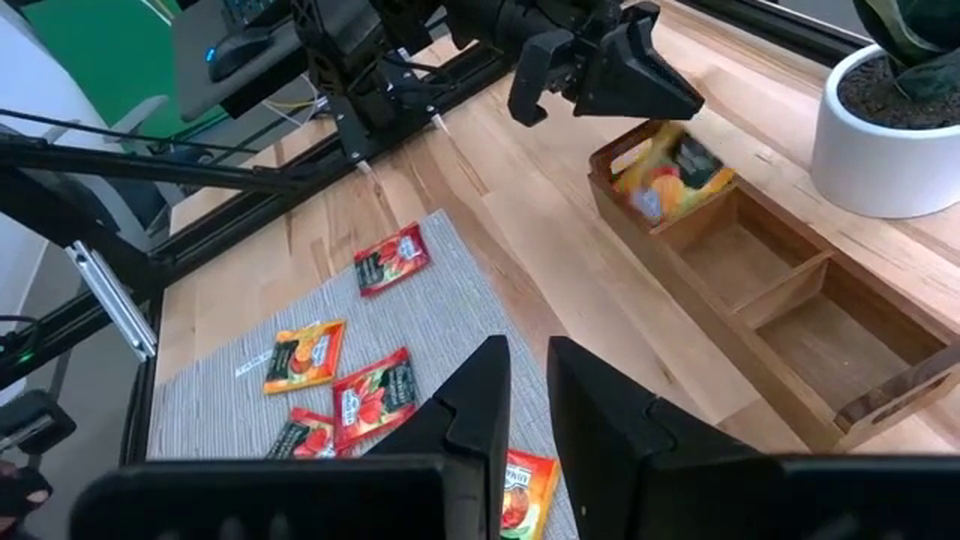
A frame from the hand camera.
Moving forward 400 mm along where it's aimed, does the hand stay short of the yellow sachet at (669, 170)? Return a boolean.
Answer:
false
The gripper should point straight at the yellow sachet at (669, 170). How far must it move in each in-plane direction, in millimeters? Number only. Count right and down as positive.
Answer:
[122, -1]
